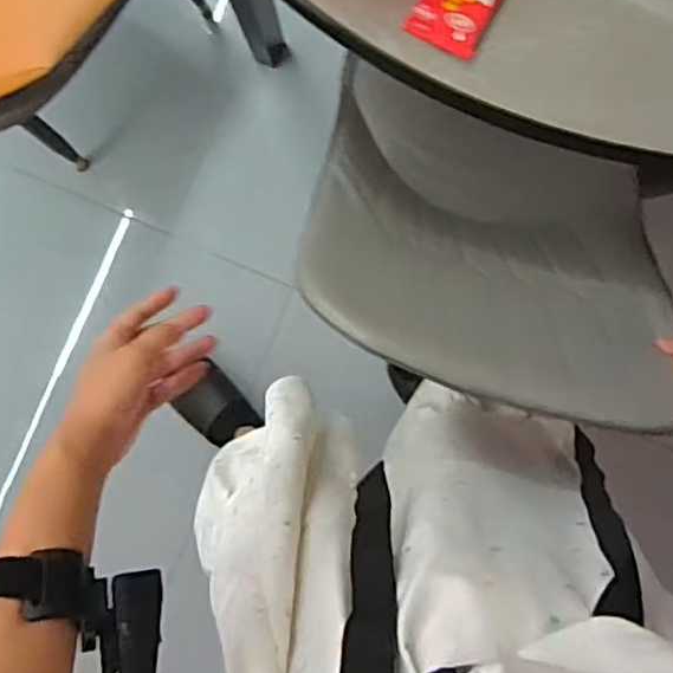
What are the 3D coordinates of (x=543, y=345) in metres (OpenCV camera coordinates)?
(0.173, 0.003, 0.613)

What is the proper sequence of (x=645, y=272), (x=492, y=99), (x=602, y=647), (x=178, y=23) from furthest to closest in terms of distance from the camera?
(x=178, y=23), (x=645, y=272), (x=492, y=99), (x=602, y=647)

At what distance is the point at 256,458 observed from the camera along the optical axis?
81.4cm

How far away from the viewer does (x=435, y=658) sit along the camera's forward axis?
424mm

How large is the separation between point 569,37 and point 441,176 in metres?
0.364

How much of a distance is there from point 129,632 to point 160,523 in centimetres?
83.6

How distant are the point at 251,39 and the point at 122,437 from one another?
0.894m

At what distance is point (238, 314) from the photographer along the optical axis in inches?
56.01

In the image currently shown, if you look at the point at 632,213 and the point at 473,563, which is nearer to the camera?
the point at 473,563

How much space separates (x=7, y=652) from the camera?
38.8 centimetres

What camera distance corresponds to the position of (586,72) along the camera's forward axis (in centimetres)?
58.4

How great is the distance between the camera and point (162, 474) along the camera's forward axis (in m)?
1.252

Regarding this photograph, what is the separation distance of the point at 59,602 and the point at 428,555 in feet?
0.716

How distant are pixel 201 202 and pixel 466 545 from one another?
1006 mm

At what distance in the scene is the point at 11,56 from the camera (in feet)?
2.934

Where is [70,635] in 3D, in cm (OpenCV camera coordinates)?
(-14.3, 15.4, 42.2)

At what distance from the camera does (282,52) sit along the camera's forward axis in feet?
4.030

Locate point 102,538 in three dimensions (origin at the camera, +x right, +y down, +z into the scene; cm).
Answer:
(-37.0, 30.3, 120.9)

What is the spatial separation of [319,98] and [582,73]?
75.1 centimetres

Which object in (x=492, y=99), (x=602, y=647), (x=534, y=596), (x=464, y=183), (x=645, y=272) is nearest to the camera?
(x=602, y=647)

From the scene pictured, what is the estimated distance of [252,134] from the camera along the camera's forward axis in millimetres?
1309

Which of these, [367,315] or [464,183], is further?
[464,183]

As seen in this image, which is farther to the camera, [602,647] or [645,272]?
[645,272]
